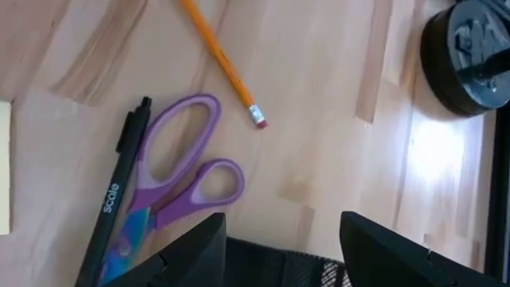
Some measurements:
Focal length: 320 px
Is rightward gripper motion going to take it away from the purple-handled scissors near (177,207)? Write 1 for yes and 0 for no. 1
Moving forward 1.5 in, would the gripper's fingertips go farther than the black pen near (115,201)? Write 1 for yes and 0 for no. 0
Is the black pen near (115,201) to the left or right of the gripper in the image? Left.
